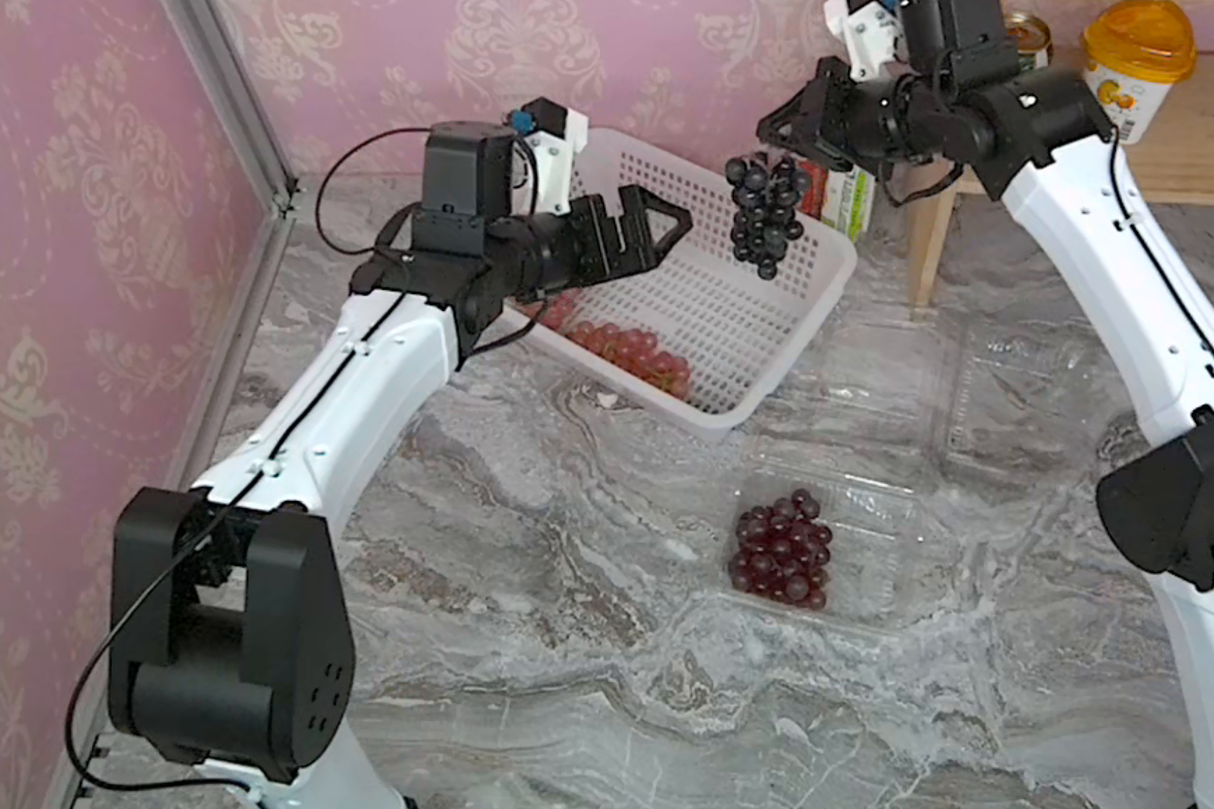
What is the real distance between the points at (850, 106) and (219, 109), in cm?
75.1
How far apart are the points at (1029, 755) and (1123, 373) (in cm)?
39.5
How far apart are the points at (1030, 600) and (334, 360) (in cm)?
63.7
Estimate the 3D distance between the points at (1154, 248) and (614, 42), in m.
0.669
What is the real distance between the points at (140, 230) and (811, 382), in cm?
66.8
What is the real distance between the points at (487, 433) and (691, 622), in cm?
27.7
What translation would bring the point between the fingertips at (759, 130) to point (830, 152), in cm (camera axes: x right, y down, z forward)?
4.9, 2.8, -8.3
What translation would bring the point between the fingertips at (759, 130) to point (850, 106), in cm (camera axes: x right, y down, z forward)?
6.2, -0.4, -9.1
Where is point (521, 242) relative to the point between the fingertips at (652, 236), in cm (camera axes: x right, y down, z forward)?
-8.5, 0.9, -12.7
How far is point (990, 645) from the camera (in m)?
0.885
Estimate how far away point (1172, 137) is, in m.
0.965
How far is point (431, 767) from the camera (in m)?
0.825
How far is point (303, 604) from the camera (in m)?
0.455
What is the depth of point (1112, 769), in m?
0.822
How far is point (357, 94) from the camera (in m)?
1.174
